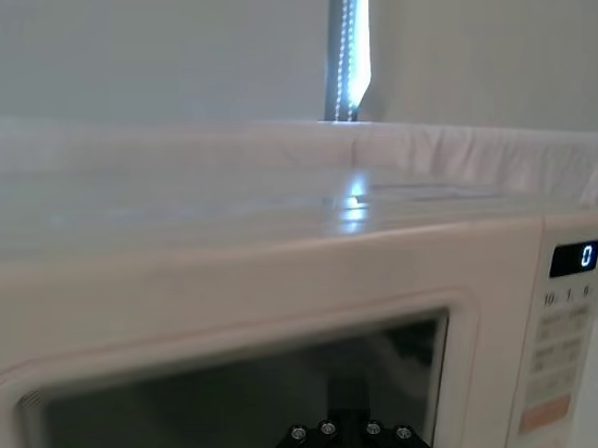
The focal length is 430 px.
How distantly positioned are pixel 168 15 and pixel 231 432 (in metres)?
0.63

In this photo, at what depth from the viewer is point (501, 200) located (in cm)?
31.7

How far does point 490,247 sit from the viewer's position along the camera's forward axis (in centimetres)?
25.2

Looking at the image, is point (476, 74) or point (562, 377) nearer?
point (562, 377)

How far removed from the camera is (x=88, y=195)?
300mm

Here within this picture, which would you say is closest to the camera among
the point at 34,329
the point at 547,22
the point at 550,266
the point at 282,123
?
the point at 34,329

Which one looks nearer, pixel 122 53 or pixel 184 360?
pixel 184 360

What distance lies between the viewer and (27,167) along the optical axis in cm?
43.7

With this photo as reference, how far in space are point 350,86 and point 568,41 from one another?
0.49 m

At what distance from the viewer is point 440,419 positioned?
0.28 m

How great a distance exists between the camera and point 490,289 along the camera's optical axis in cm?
26.1

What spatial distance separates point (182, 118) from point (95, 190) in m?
0.41

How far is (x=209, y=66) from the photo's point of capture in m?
0.70

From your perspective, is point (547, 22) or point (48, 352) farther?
point (547, 22)

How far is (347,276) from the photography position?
213 mm

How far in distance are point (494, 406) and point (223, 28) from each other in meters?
0.65

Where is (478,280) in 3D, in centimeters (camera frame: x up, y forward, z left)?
(-3.5, 25.4, -10.9)

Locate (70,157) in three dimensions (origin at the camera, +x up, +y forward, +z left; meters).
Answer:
(0.067, 0.447, 0.230)

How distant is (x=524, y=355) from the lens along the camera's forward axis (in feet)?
0.96

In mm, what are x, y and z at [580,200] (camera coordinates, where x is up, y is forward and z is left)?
(43, 767, -523)

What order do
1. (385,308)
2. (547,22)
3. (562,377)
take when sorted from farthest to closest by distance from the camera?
(547,22), (562,377), (385,308)

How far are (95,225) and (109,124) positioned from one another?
0.28 m

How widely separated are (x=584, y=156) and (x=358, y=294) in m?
0.73
